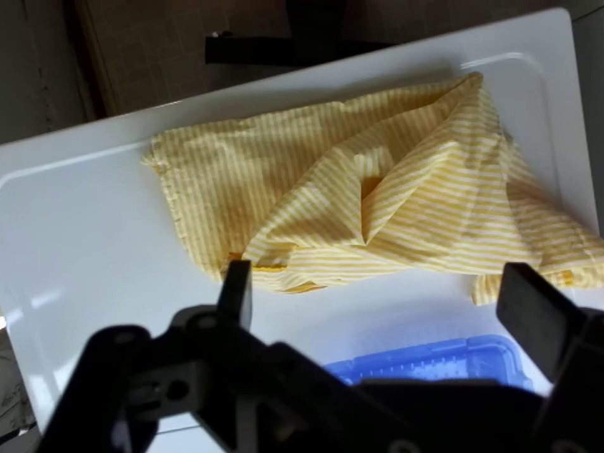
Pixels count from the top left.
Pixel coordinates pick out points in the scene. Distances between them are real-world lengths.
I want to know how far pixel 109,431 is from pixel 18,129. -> about 1.276 meters
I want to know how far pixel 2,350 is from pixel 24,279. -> about 0.327 meters
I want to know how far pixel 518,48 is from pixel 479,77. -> about 0.076 meters
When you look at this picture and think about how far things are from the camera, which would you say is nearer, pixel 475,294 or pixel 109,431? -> pixel 109,431
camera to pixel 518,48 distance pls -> about 0.519 meters
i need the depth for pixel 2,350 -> about 0.798 meters
